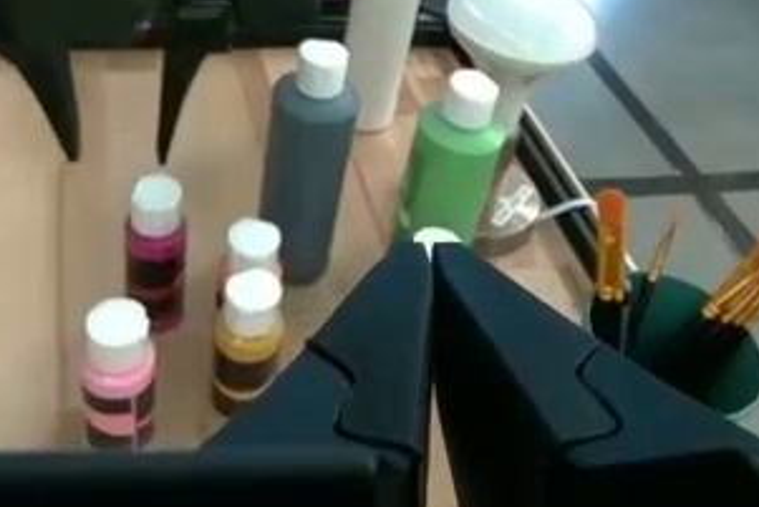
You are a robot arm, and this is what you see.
Does the width of the tall grey bottle located at (313, 99) exceed 1 inch? Reply YES or NO. Answer: YES
Which sits closer to the camera, the tall green bottle located at (450, 180) or the white cap located at (117, 319), in this frame? Answer: white cap
How far is the white cap located at (117, 319) located from the tall grey bottle located at (313, 99)? (in inches) Digits only. Answer: 6.1
